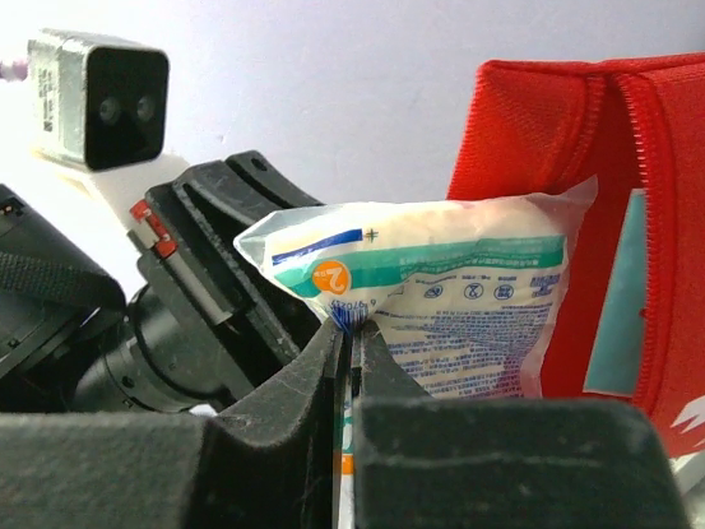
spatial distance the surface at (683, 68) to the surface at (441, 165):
42.8 centimeters.
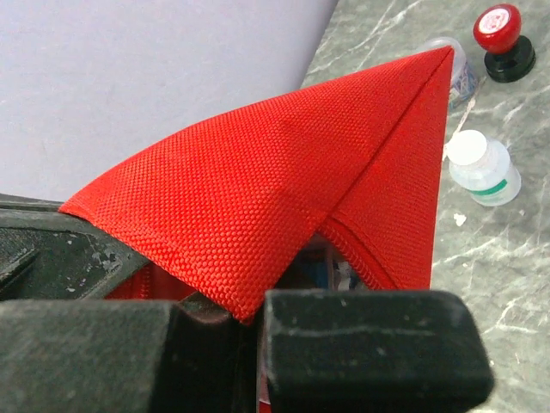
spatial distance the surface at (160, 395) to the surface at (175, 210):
5.8 centimeters.
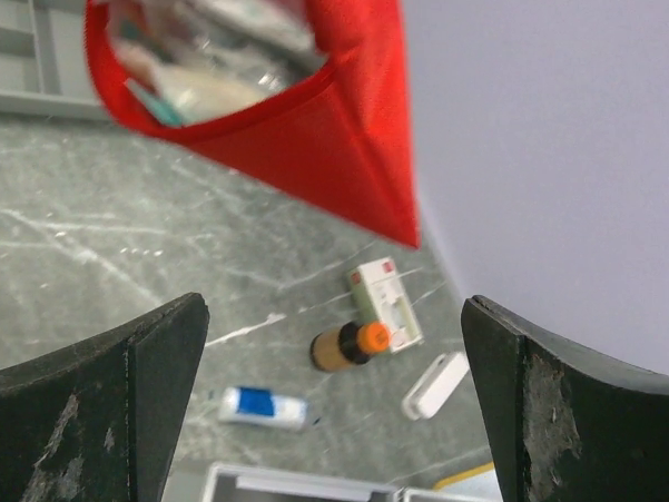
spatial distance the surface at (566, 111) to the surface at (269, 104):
47.4 centimeters.
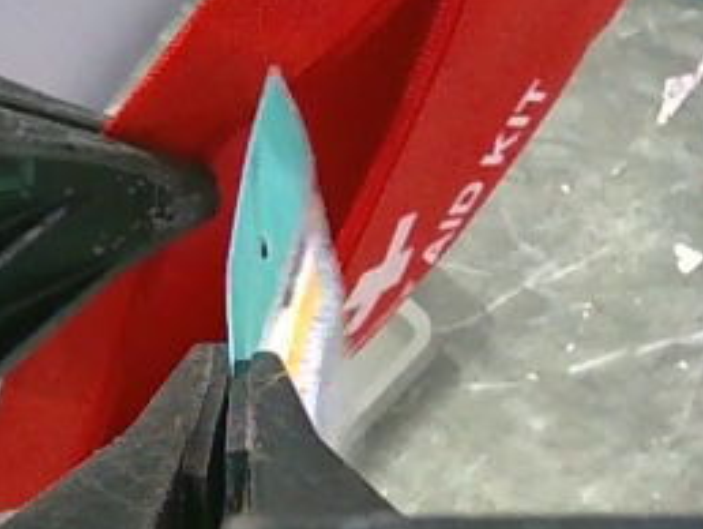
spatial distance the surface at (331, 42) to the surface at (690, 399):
29.7 centimeters.
